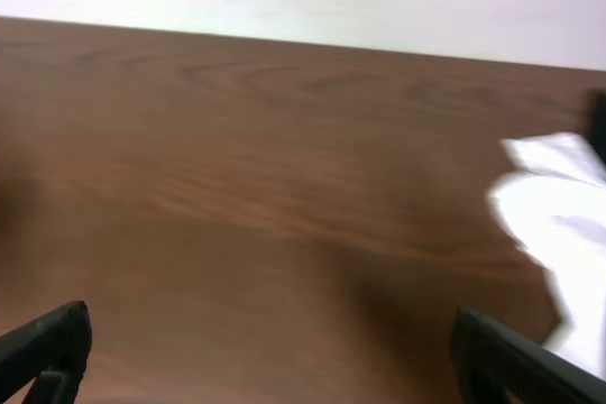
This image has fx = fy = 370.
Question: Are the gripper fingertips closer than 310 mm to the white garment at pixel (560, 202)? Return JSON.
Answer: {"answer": false}

